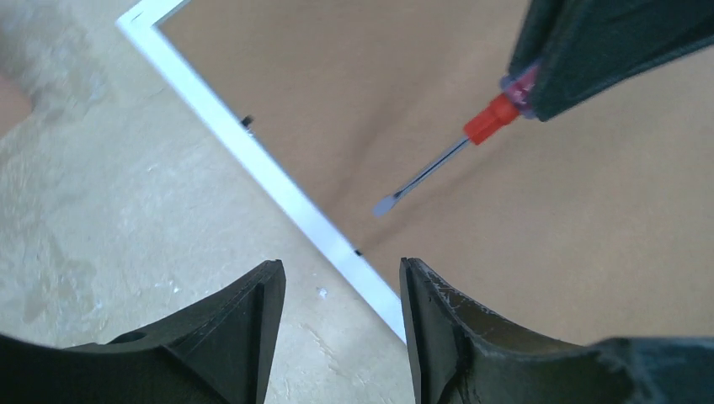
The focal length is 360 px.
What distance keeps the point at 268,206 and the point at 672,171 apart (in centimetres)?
27.9

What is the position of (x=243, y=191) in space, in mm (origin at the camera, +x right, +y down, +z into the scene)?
(-75, -9, 228)

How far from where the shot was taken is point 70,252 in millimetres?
217

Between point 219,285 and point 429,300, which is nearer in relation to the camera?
point 429,300

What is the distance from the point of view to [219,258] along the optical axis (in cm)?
22.6

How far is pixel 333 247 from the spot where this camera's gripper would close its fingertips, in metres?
0.076

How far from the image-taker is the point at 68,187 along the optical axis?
0.713 feet

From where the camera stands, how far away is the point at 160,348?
60 millimetres

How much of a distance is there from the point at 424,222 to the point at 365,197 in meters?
0.041

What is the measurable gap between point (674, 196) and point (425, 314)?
247 mm

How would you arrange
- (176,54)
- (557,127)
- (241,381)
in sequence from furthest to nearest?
1. (557,127)
2. (176,54)
3. (241,381)

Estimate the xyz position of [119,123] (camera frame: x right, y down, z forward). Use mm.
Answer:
(-150, -51, 221)

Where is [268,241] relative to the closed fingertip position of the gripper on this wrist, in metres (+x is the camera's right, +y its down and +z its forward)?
(-0.052, -0.002, 0.081)

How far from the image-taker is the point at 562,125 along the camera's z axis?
243 millimetres

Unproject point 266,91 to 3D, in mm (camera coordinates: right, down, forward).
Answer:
(-60, -71, 224)

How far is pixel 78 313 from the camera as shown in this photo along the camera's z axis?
216mm

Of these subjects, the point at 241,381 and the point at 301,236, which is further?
the point at 301,236

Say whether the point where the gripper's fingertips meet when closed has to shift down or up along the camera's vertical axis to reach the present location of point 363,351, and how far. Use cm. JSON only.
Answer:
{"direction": "down", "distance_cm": 7.0}

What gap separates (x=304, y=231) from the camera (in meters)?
0.222

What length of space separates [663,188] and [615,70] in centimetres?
18.4

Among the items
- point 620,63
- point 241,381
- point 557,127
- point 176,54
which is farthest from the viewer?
point 557,127

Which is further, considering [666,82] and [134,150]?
[666,82]

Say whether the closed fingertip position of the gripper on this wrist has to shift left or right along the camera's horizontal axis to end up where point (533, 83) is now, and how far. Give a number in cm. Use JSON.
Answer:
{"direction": "right", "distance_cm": 7.0}

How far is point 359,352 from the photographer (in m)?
0.234

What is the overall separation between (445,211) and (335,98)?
0.329 ft

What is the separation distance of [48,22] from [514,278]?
0.333 metres

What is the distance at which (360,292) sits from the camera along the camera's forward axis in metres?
0.225
